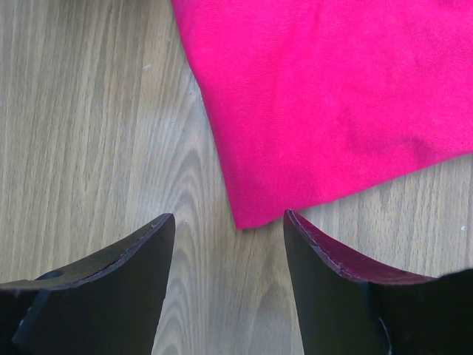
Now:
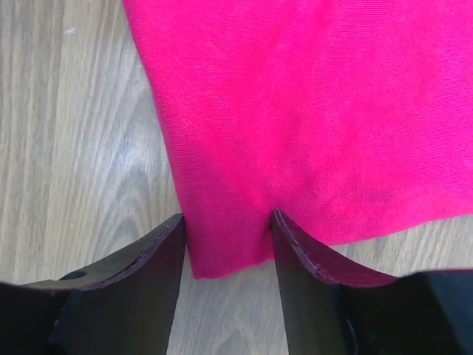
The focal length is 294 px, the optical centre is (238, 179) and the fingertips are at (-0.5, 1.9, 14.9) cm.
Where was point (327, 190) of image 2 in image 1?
[334, 150]
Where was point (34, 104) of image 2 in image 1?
[122, 115]
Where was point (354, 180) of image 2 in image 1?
[352, 139]
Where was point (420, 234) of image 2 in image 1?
[415, 187]
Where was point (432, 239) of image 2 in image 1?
[427, 191]
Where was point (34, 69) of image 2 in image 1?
[123, 93]
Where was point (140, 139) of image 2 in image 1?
[194, 132]
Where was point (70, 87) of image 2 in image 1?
[146, 102]
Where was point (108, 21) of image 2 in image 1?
[171, 57]
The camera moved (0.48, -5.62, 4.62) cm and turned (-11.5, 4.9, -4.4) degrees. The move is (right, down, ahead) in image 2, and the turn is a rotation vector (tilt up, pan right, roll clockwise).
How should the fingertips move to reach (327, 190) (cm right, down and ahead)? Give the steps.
Same point in image 1: (334, 150)
Lens distortion: small
Corrected for the turn = (334, 150) rotated by (11.5, -4.9, 4.4) degrees = (314, 97)
Parallax in y = 97 - 190 = -93 px
Pixels from centre = 97 - 179 = -82 px
Depth = (focal length × move down - pixels from centre × move ahead) / parallax = (294 × (-5.62) - (-82) × 4.62) / (-93) = (-1652.28 - (-378.84)) / (-93) = -1273.44 / (-93) = 13.7 cm
Right of the camera = (x - centre x) × depth / focal length = (327 - 238) × 13.7 / 294 = 4.1 cm
Down from the camera = (y - centre y) × depth / focal length = (190 - 179) × 13.7 / 294 = 0.5 cm
From the fingertips = (right, down, depth) - fingertips = (4.1, 0.5, 13.7) - (-0.5, 1.9, 14.9) = (4.6, -1.4, -1.2) cm
Between the fingers? maybe
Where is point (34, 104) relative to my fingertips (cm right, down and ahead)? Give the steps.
Same point in image 1: (122, 115)
Lens distortion: small
Corrected for the turn = (122, 115) rotated by (11.5, -4.9, 4.4) degrees = (90, 34)
Parallax in y = 34 - 104 = -70 px
Pixels from centre = 34 - 179 = -145 px
Depth = (focal length × move down - pixels from centre × move ahead) / parallax = (294 × (-5.62) - (-145) × 4.62) / (-70) = (-1652.28 - (-669.9)) / (-70) = -982.38 / (-70) = 14.0 cm
Right of the camera ≈ -9.9 cm
Down from the camera ≈ -3.6 cm
From the fingertips = (right, down, depth) - fingertips = (-9.9, -3.6, 14.0) - (-0.5, 1.9, 14.9) = (-9.4, -5.5, -0.9) cm
Between the fingers? no
